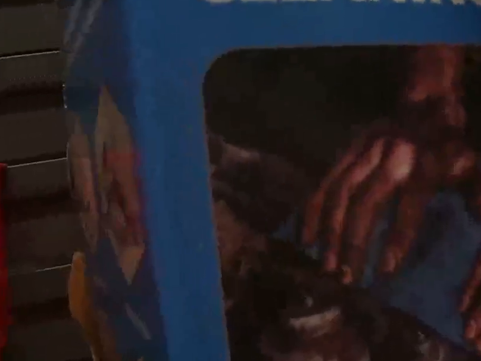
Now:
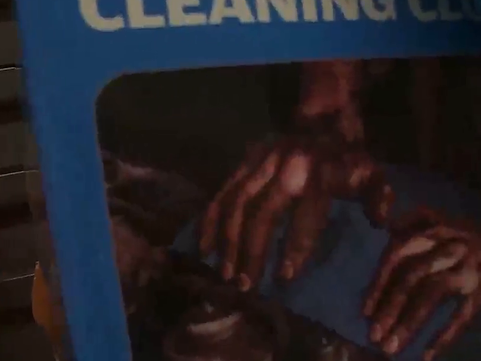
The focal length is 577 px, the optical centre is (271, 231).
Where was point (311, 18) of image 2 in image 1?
[419, 0]
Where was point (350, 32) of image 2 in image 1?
[455, 16]
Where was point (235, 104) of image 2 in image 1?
[342, 86]
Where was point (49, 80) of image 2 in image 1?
[155, 51]
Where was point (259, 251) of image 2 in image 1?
[362, 243]
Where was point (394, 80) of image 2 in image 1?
out of view
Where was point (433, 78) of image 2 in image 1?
out of view
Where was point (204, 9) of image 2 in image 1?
out of view
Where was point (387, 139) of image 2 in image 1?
out of view
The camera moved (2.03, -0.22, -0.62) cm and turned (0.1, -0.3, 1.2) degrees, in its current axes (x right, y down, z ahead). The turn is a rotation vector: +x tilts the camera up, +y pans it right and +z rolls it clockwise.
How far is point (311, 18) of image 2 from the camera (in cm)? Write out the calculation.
In image 1: (419, 0)
Lens distortion: too large to triangulate
Depth by eye: about 11.6 cm
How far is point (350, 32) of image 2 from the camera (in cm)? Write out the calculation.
In image 1: (455, 16)
Lens distortion: too large to triangulate
Depth by eye: about 11.9 cm
